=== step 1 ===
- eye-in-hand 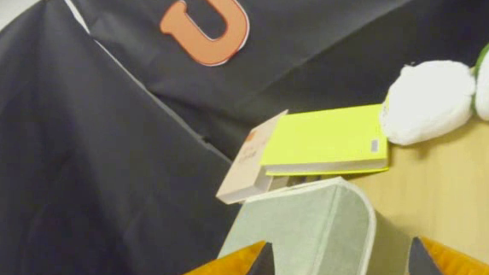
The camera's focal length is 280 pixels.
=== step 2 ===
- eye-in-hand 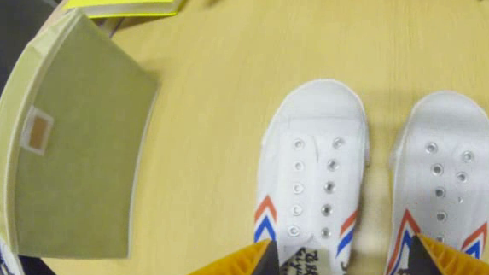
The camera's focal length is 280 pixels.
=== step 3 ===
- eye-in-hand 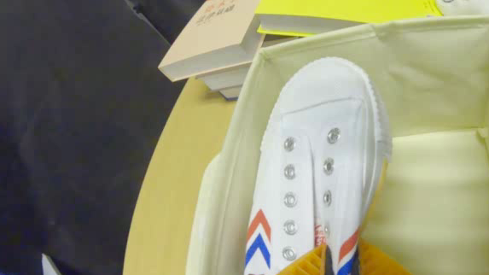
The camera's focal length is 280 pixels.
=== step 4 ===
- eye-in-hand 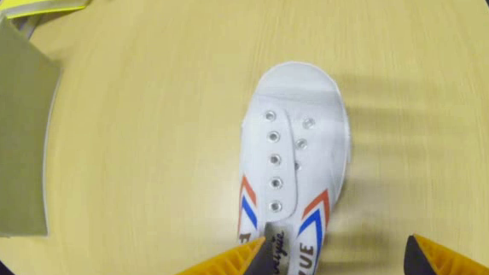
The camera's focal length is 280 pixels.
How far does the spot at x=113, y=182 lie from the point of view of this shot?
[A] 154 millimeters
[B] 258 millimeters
B
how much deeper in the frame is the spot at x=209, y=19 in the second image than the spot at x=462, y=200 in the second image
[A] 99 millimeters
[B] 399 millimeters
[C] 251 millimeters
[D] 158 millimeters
C
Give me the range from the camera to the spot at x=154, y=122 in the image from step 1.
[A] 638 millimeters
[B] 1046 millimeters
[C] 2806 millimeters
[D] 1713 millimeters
B
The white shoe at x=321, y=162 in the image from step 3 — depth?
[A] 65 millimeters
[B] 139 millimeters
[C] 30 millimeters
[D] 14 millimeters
B
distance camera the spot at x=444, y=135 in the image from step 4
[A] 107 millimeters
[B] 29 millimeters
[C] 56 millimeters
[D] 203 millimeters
D
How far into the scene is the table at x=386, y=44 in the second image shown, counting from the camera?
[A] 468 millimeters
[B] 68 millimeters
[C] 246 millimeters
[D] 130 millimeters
C
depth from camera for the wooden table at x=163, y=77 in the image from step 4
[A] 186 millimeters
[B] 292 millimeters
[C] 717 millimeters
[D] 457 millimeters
B
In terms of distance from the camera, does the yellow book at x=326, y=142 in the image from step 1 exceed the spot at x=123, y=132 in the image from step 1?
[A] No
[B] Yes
A
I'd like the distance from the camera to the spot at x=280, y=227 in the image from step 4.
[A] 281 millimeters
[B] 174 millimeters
B
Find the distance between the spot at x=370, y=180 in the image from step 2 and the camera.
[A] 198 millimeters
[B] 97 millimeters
A
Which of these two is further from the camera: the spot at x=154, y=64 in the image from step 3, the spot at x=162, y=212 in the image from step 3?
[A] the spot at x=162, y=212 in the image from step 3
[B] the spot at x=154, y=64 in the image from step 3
B
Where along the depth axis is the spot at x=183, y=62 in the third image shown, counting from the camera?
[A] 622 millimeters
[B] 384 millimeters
B
